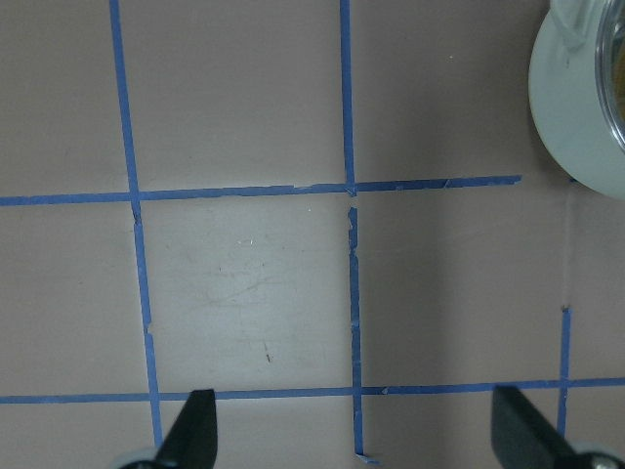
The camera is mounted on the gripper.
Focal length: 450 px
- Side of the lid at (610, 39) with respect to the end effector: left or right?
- Right
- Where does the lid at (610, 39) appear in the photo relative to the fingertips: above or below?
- Above
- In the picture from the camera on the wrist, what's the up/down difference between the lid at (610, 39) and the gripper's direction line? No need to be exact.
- 0.19 metres up
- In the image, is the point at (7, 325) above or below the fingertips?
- Above
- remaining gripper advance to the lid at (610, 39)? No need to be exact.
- 0.21 metres
